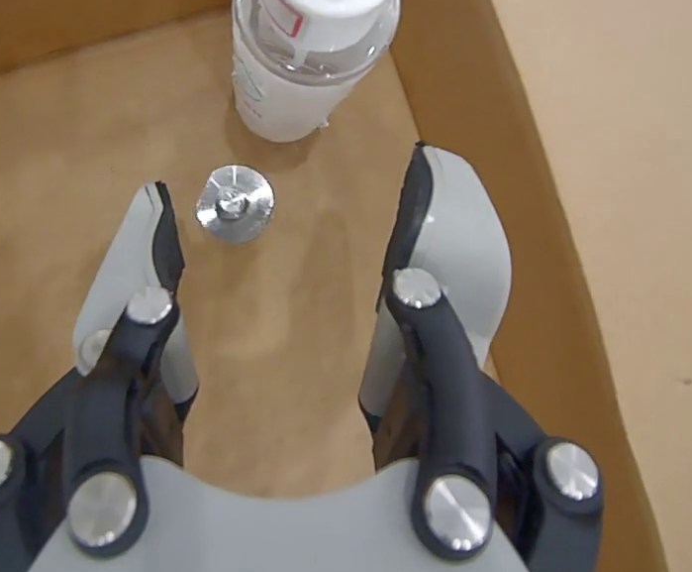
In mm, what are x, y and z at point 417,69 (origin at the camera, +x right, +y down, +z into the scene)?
(29, -87, 182)

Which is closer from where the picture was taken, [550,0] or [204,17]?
[550,0]

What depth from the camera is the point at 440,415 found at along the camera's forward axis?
75 mm

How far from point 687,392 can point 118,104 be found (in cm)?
23.9

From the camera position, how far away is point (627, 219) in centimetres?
16.5

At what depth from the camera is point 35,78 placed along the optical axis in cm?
16.7

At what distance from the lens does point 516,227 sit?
6.73 inches

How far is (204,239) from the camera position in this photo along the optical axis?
0.190 meters

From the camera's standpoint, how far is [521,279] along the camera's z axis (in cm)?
18.2

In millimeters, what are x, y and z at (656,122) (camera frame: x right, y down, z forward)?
(122, -62, 182)

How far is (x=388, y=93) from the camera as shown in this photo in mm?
198

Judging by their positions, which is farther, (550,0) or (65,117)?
(65,117)

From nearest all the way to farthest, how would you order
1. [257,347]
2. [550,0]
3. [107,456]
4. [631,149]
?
[107,456] < [550,0] < [631,149] < [257,347]

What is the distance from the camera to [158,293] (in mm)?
89

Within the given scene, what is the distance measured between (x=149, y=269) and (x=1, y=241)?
122 mm

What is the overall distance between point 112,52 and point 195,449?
0.541 ft

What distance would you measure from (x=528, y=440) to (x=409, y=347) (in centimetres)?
2.3

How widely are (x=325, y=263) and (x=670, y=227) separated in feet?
0.435

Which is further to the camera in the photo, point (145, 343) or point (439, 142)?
point (439, 142)

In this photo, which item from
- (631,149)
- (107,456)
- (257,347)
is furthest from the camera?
(257,347)

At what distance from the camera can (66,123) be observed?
0.172 metres

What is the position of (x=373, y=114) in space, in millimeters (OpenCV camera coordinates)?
(12, -73, 198)

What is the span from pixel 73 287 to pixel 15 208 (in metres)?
0.039
